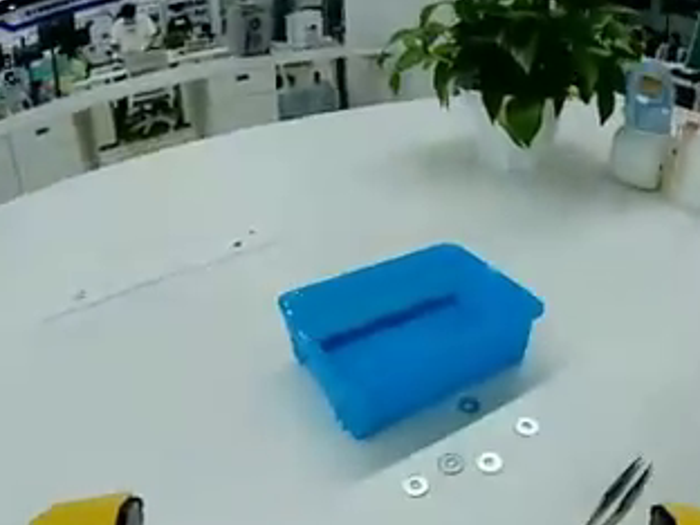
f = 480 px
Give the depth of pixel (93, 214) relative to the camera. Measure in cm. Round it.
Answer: approximately 72 cm
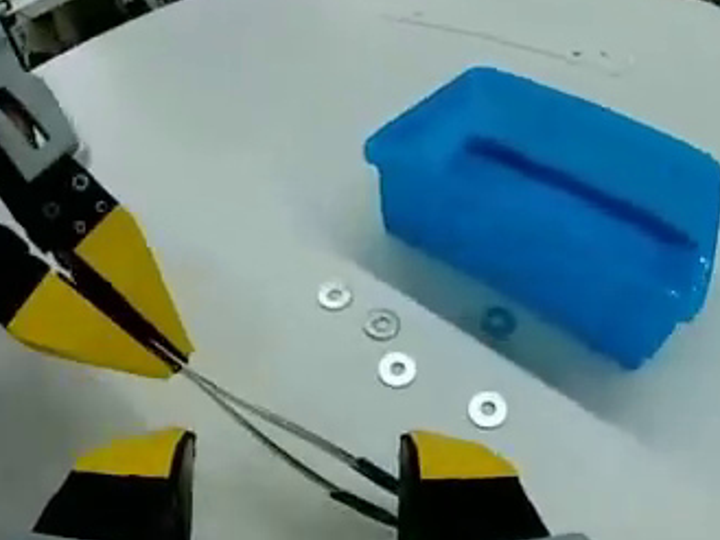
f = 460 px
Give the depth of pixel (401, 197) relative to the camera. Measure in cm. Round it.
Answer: approximately 23 cm
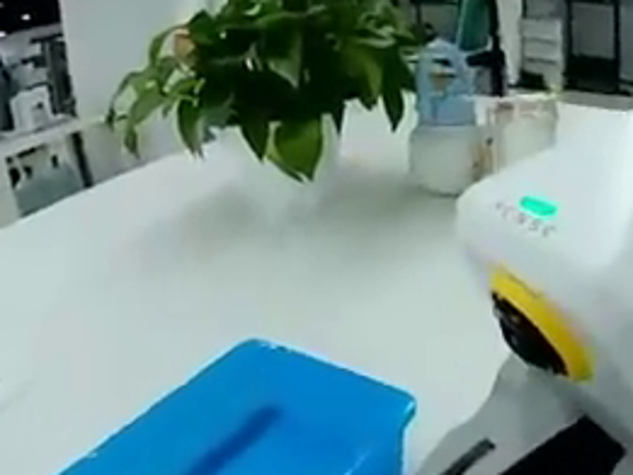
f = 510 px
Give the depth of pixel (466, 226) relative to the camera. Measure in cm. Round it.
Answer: approximately 10 cm
